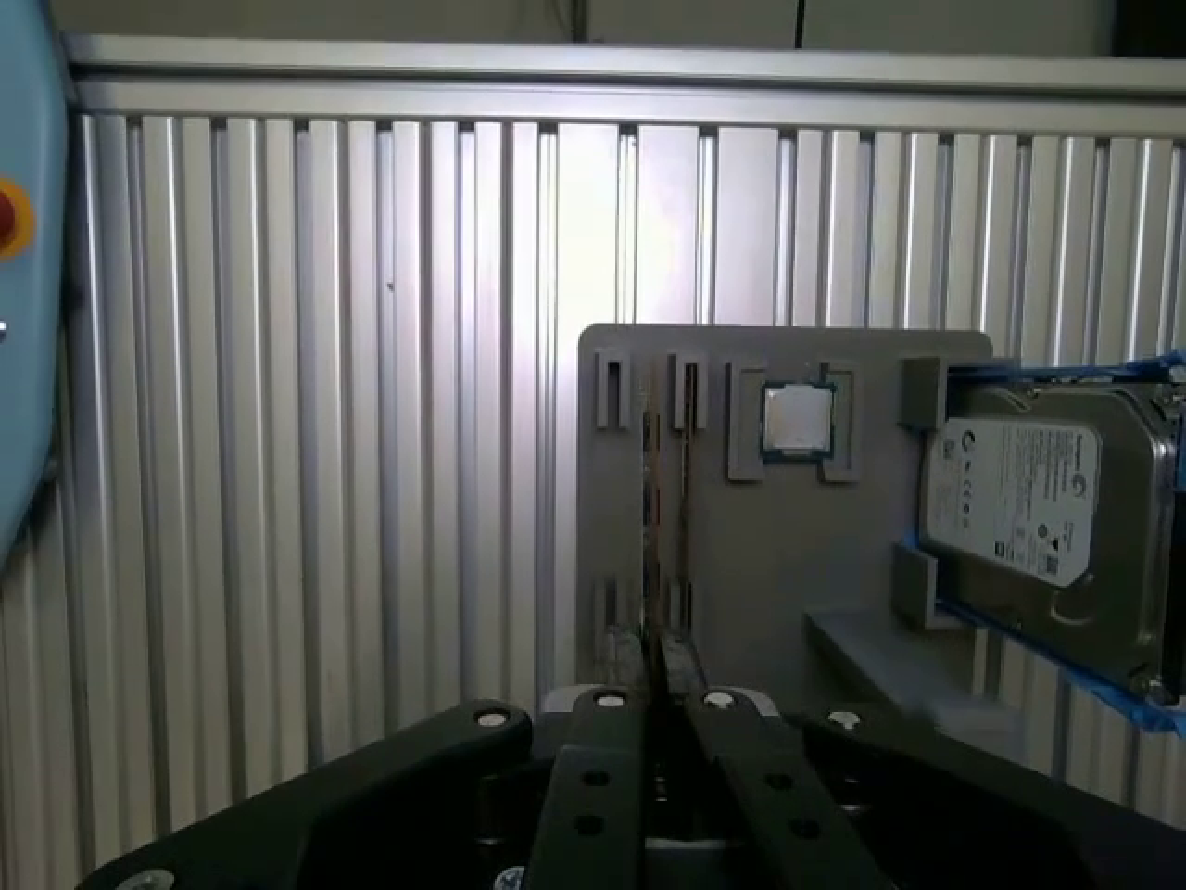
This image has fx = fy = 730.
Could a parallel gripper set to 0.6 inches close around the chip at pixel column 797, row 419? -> no
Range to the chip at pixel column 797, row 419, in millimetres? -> approximately 347 millimetres
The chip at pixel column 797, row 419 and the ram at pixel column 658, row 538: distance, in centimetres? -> approximately 8.8 centimetres
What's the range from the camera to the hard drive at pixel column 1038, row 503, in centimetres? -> approximately 27.2 centimetres
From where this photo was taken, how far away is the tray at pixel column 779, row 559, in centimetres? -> approximately 36.4 centimetres
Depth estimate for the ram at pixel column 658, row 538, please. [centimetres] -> approximately 35.9 centimetres
